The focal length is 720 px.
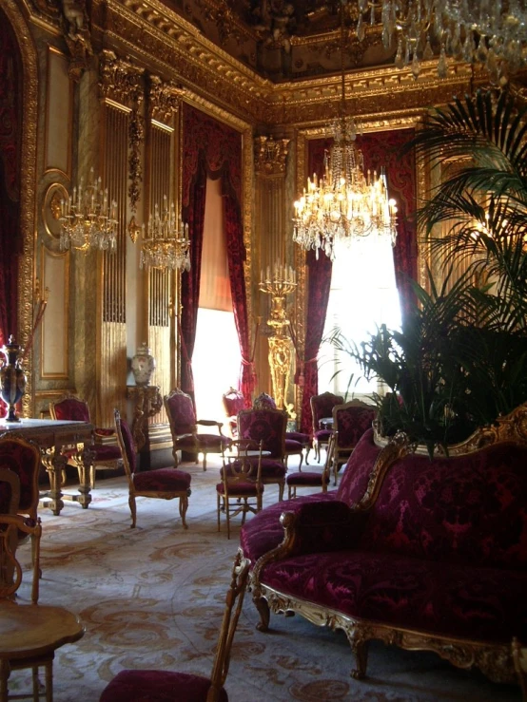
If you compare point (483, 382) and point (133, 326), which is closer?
point (483, 382)

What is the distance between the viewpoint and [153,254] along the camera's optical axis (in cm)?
804

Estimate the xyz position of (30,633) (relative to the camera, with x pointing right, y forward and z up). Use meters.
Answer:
(-0.64, 2.00, -0.78)

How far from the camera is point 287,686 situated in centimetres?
279

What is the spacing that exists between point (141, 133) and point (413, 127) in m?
4.12

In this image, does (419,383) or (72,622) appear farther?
(419,383)

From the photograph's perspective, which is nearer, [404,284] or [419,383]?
[419,383]

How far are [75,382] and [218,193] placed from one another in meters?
4.06

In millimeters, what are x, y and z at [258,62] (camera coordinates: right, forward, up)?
(-80, 11016, 4396)

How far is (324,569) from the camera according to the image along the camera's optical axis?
309 centimetres

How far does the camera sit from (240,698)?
268 cm

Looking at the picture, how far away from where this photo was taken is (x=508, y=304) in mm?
3734

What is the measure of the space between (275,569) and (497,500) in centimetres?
103

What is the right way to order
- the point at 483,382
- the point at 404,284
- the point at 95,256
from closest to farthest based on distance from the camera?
the point at 483,382 → the point at 95,256 → the point at 404,284

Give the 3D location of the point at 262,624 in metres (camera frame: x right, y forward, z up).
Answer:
(-0.01, 3.39, -1.28)

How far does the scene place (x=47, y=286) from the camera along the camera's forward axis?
723 centimetres

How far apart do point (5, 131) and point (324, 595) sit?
5.58 meters

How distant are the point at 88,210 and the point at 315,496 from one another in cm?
373

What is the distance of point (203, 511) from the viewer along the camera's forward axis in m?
6.11

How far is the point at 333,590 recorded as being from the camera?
9.80ft

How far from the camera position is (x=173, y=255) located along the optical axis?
7.88 m

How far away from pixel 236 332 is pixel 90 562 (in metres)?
6.36

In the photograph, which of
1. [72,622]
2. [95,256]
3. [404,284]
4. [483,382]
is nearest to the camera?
[72,622]
